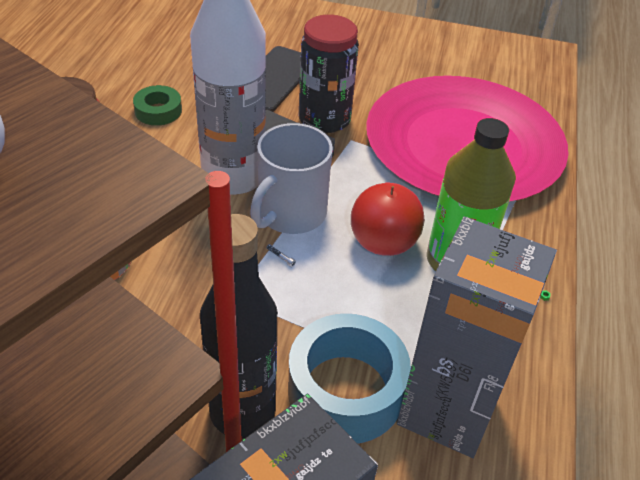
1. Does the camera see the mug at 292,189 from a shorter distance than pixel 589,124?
Yes.
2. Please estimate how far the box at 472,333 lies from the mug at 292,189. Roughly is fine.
0.30 m.
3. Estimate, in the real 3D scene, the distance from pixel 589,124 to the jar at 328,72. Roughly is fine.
1.58 m.
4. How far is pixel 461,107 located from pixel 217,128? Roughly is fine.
0.36 m.
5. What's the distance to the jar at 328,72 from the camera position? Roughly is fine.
0.89 m.
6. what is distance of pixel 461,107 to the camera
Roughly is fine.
1.00 m.
